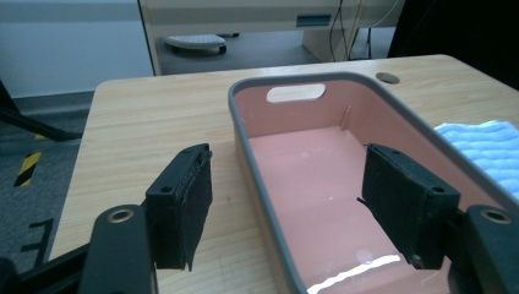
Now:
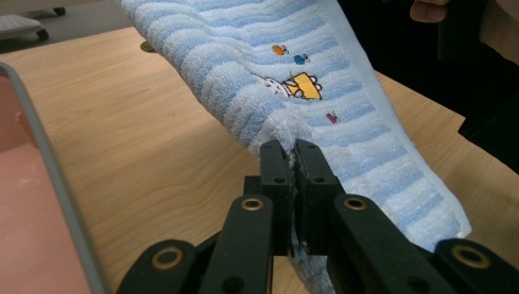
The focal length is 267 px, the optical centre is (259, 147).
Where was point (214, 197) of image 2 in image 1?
hidden
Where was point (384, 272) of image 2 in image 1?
on the gripper
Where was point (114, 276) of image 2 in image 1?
hidden
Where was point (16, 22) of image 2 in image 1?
[210, 38]
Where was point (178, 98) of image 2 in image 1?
hidden
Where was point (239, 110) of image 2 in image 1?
out of view
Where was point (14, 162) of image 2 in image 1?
[331, 135]
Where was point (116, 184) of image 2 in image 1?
hidden
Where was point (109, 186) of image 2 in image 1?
hidden
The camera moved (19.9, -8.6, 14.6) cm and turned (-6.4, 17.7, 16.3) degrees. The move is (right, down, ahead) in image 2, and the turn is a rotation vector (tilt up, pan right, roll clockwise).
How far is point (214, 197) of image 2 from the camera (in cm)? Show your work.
Match in image 1: hidden, so can't triangulate
Depth by eye ≈ 24.5 cm
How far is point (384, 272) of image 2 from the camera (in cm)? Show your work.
Match in image 1: it moves with the camera, so can't triangulate
Depth by eye ≈ 4.9 cm
